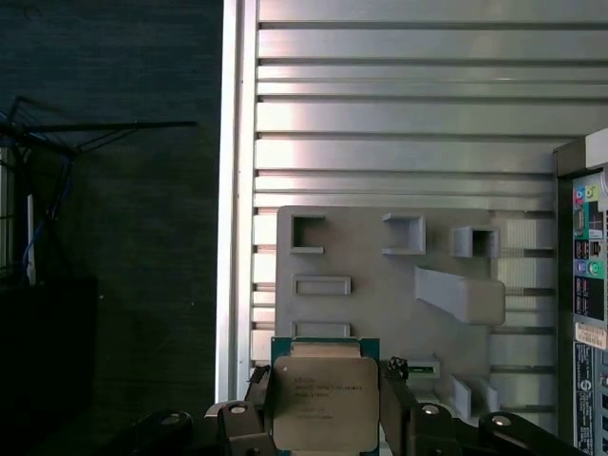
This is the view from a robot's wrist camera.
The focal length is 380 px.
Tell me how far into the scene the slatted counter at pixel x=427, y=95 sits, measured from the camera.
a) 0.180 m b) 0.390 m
b
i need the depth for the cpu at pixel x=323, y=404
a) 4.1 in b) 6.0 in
b
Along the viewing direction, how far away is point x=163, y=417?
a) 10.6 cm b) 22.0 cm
a
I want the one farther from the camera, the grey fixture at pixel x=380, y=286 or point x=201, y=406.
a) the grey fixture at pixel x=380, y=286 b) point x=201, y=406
b
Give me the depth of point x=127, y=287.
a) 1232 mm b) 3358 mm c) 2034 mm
a
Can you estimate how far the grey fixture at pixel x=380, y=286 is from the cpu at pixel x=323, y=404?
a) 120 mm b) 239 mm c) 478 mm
b
